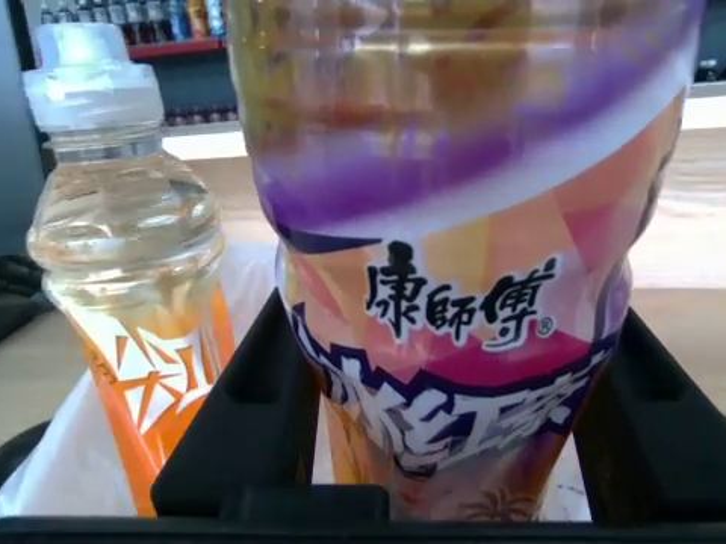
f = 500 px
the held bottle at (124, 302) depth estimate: 0.181 metres.
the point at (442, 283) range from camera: 0.065 metres.
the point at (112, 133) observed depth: 0.180 metres.
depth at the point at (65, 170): 0.181 metres.
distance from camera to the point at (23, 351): 0.537 metres.
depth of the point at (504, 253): 0.063 metres.
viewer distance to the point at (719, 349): 0.361 metres.
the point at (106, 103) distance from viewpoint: 0.176 metres.
